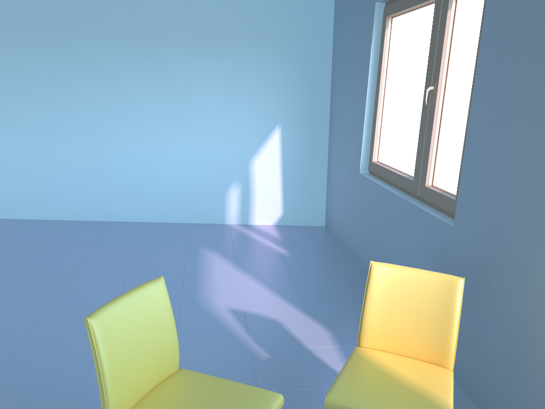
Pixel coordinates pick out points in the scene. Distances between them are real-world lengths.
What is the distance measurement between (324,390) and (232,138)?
2890 mm

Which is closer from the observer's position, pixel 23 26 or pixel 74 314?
pixel 74 314

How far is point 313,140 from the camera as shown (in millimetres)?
4674

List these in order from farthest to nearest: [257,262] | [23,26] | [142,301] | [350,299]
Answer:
[23,26]
[257,262]
[350,299]
[142,301]

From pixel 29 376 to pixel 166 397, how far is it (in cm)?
104

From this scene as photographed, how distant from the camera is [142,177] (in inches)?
178

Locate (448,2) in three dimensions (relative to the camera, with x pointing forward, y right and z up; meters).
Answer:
(2.51, 0.94, 1.07)

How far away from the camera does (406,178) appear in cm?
300

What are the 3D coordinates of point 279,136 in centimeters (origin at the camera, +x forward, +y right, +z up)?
(462, 7, 67)

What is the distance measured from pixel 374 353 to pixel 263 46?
3449 mm

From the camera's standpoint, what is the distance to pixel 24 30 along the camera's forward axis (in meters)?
4.20

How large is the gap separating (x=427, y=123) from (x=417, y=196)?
1.48ft

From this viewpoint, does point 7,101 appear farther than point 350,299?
Yes

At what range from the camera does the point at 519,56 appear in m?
1.85

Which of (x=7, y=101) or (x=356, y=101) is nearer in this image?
(x=356, y=101)

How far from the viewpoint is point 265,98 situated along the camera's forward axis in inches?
180

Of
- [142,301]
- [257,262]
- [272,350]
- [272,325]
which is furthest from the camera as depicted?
[257,262]

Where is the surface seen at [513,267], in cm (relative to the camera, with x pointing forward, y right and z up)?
(187, 96, -25)

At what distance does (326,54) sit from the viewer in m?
4.60

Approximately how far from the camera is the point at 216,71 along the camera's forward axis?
4.47 m

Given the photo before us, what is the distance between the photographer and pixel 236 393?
4.95 ft

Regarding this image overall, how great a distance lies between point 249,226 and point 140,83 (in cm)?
169

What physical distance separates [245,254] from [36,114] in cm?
233
